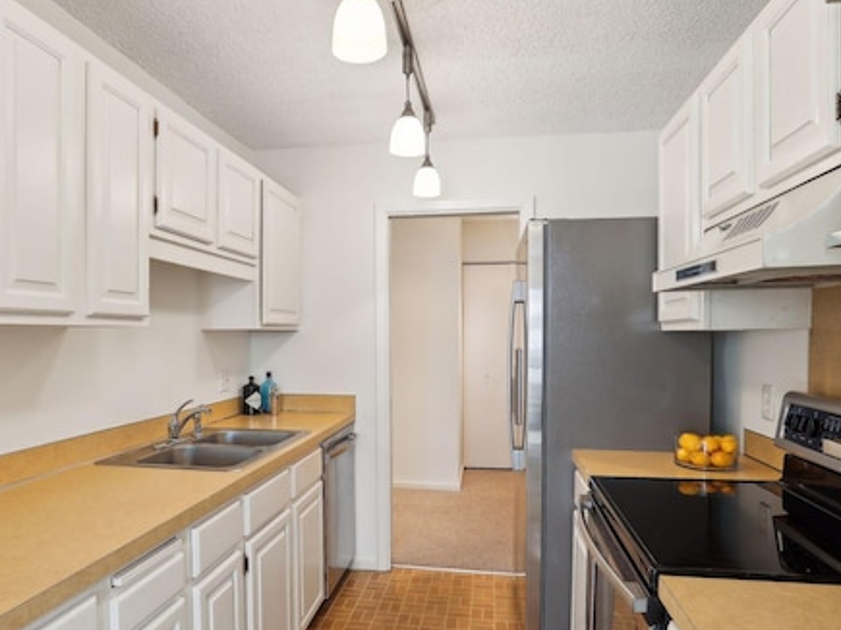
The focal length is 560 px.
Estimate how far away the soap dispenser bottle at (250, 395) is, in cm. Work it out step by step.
Opposite edges: (250, 375), (250, 415)
Real span ≈ 23.0 cm
Apparent span = 415 - 375 = 40 px
Distance = focal length × real span / apparent span = 560 × 23.0 / 40 = 322.0 cm
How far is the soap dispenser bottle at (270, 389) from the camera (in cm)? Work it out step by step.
Opposite edges: (269, 370), (269, 414)
Real span ≈ 25.5 cm
Apparent span = 414 - 370 = 44 px
Distance = focal length × real span / apparent span = 560 × 25.5 / 44 = 324.5 cm
